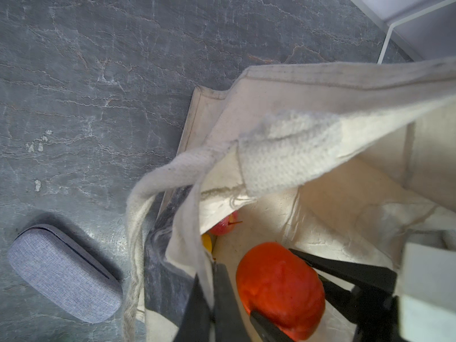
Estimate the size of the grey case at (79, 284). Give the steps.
Real span ≈ 15.8 cm
Edges: (19, 235), (113, 313)
Apparent span = √((113 - 19)² + (313 - 235)²) = 122 px
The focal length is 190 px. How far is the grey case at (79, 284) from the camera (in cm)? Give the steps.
Depth = focal length · real span / apparent span = 190 · 15.8 / 122 = 24.6 cm
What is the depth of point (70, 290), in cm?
25.9
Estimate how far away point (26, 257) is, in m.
0.237
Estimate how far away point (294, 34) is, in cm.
35.4
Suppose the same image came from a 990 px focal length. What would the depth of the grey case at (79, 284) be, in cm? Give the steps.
Depth = focal length · real span / apparent span = 990 · 15.8 / 122 = 128.2 cm
